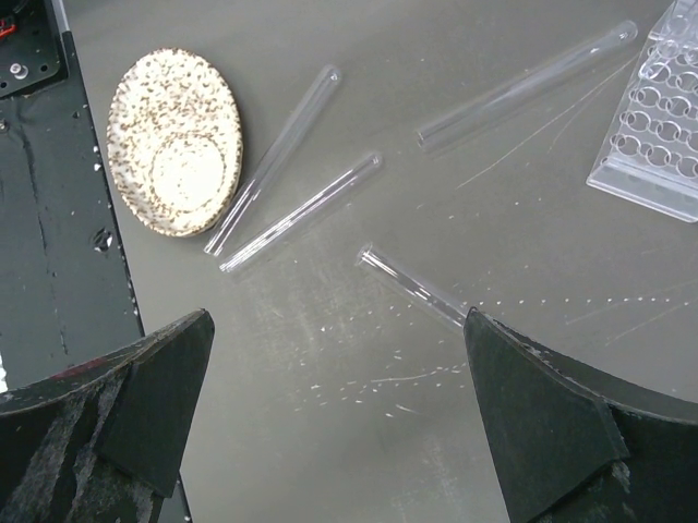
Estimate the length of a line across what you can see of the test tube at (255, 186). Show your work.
Real size ≈ 18.2 cm
Edge pixels: (209, 253), (337, 69)
Size in pixels = sqrt((337 - 209)^2 + (253 - 69)^2) = 224 px
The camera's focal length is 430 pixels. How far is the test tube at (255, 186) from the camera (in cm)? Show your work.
Distance = focal length * real size / size in pixels = 430 * 18.2 / 224 = 34.9 cm
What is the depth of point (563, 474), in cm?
8.4
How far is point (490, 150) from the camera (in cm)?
32.0
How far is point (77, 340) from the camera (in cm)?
33.1
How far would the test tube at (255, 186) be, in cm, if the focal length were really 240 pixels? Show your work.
Distance = focal length * real size / size in pixels = 240 * 18.2 / 224 = 19.5 cm
